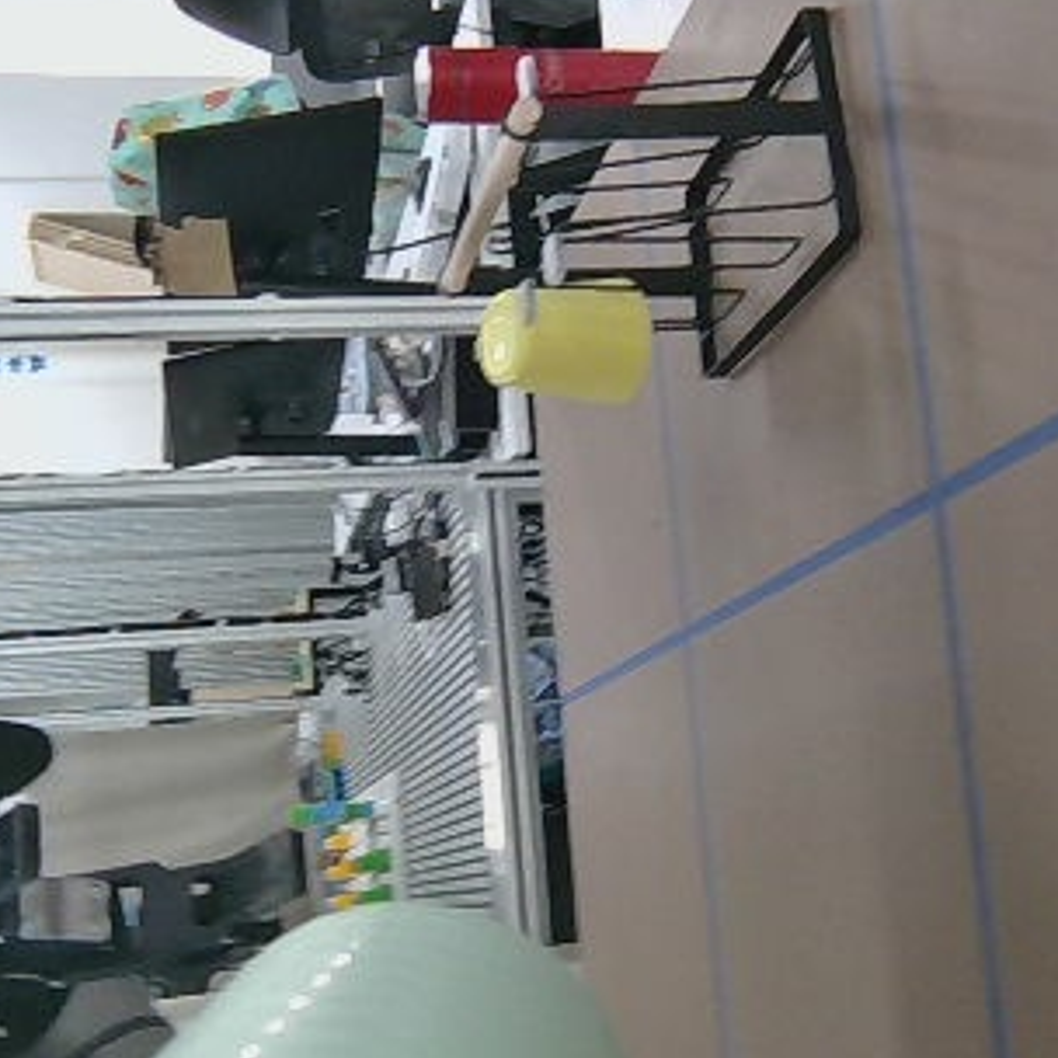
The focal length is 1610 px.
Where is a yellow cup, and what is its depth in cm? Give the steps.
Pixel: (575, 342)
Opposite edges: (478, 342), (652, 342)
Apparent size = 652 - 478 = 174 px
Actual size ~ 11.1 cm
Distance = focal length * actual size / apparent size = 1610 * 11.1 / 174 = 102.7 cm
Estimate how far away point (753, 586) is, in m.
0.963
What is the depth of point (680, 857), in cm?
111.5
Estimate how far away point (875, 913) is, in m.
0.819
